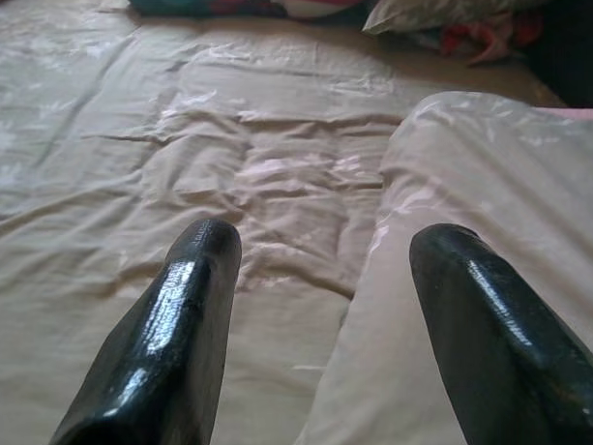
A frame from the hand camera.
<question>Does the spot at pixel [351, 128] or the spot at pixel [237, 14] sit farther from the camera?</question>
<answer>the spot at pixel [237, 14]</answer>
<question>Taking the spot at pixel [489, 116] as the reference, how far behind it is the spot at pixel [210, 114] in depth?</question>
<answer>16.1 cm</answer>
<question>What is the depth value of the spot at pixel [483, 38]?</question>
<answer>83.7 cm</answer>
<question>Depth of the spot at pixel [476, 121] from the viewer?</question>
<answer>50.4 cm</answer>
<question>At what distance from the camera does the spot at pixel [197, 20] appear?</question>
<answer>93.7 cm</answer>
